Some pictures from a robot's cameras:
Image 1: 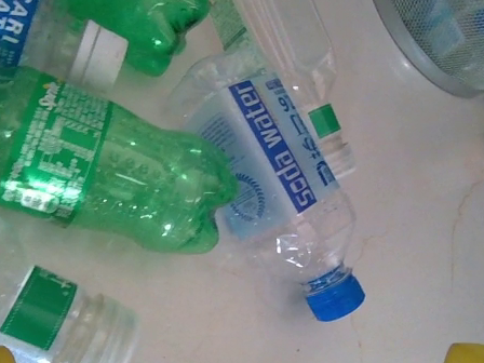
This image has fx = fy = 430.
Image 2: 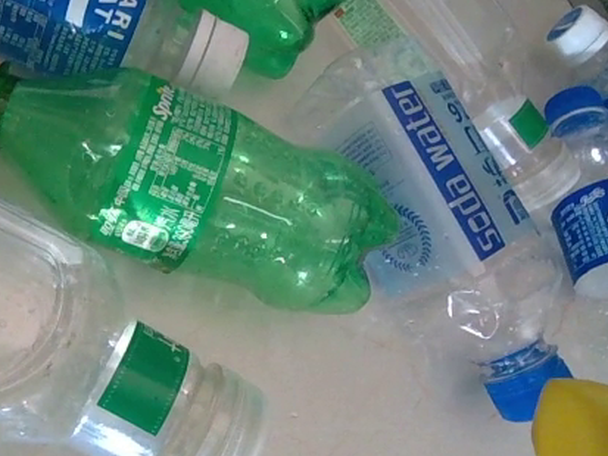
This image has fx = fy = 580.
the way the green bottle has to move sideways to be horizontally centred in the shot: right.
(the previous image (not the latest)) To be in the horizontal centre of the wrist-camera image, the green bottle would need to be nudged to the right.
